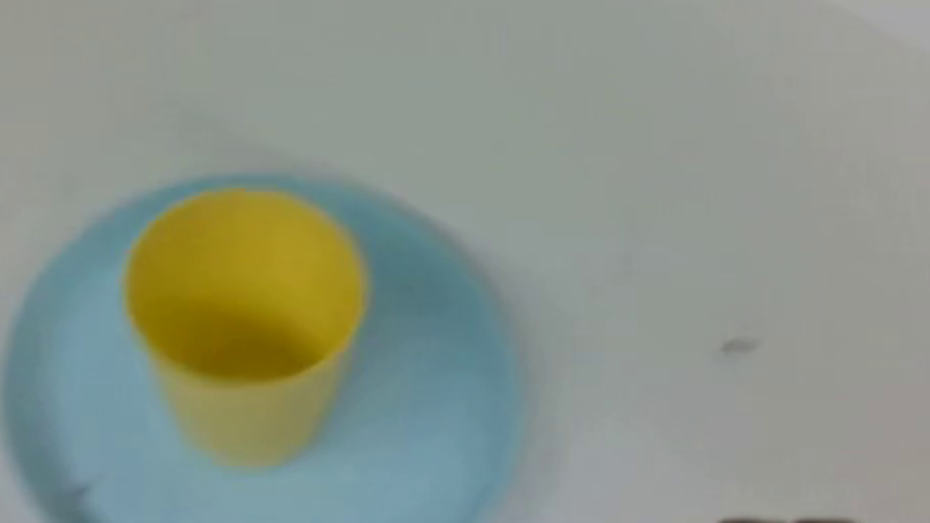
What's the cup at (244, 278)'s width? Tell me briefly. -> The breadth of the cup at (244, 278) is about 7.6cm.
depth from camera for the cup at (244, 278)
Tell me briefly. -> The distance from the camera to the cup at (244, 278) is 43.9cm.
